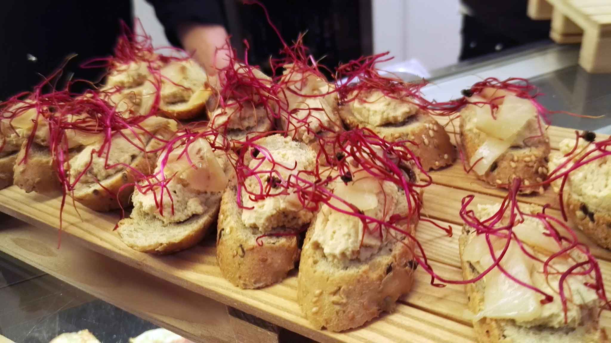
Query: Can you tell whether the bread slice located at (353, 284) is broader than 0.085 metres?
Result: no
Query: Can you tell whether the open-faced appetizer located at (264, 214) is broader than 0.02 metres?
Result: yes
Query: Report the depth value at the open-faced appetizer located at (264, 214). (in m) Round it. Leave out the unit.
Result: 0.26
